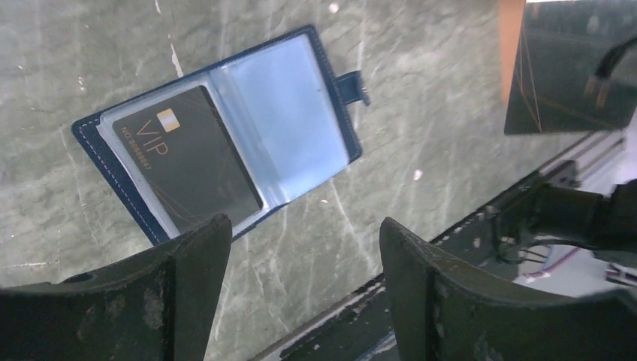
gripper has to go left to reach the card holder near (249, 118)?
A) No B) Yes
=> B
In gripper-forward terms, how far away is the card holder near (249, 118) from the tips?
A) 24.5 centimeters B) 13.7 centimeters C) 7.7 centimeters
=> C
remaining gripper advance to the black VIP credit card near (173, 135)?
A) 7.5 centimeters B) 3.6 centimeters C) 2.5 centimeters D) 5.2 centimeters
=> D
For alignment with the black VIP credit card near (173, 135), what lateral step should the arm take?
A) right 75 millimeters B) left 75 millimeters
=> B
